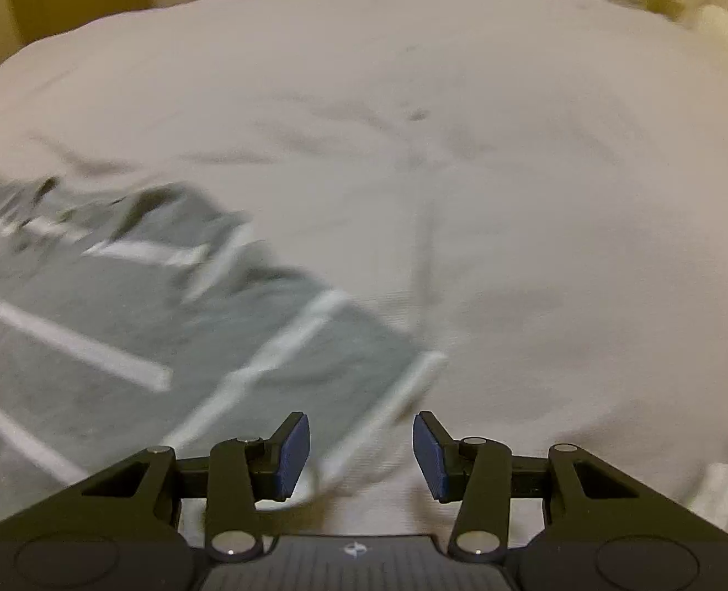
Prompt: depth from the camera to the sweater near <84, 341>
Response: 19.7 cm

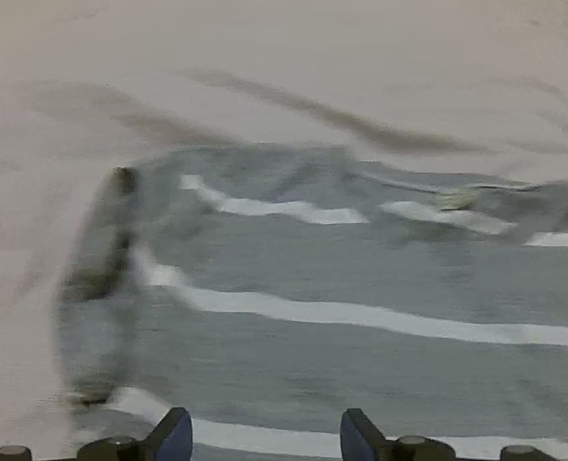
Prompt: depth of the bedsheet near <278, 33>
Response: 49.6 cm

